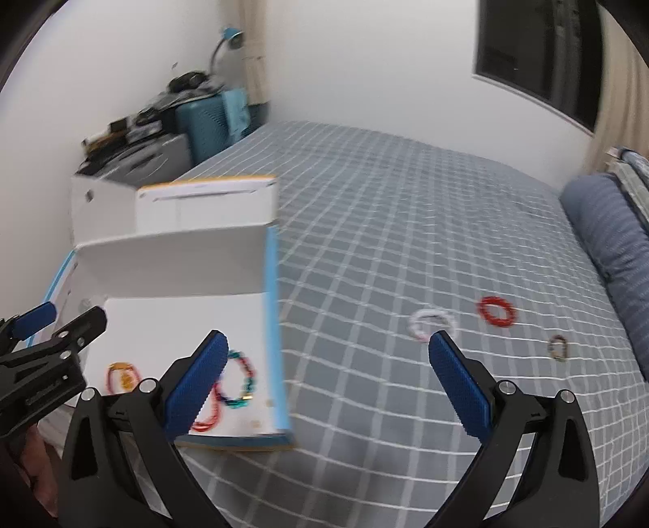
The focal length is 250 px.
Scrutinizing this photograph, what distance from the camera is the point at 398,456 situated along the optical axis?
201mm

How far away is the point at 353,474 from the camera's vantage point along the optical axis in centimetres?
18.6

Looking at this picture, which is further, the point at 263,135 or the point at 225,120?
the point at 263,135

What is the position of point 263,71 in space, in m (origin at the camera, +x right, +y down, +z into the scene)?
(-0.326, -0.923, 0.901)

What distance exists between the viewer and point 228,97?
2.745 feet

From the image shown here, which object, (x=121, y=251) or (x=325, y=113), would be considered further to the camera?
(x=325, y=113)

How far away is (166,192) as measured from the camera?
44.5cm

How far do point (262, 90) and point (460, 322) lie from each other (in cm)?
120.2

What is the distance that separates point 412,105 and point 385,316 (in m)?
0.982

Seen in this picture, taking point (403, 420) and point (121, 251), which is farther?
point (121, 251)

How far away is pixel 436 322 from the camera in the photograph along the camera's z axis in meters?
0.338

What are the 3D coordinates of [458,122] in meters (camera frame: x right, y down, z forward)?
(0.559, -0.620, 0.860)

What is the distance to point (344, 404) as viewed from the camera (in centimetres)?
24.5

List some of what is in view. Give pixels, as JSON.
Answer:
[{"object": "red ring bracelet", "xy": [497, 311]}, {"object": "small dark bracelet", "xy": [558, 347]}, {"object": "blue pillow", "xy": [609, 235]}, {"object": "white ring bracelet", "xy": [429, 322]}]

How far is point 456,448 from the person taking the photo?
19.8cm

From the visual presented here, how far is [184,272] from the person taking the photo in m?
0.307

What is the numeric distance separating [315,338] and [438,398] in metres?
0.171

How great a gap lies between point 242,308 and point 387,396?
0.225 metres
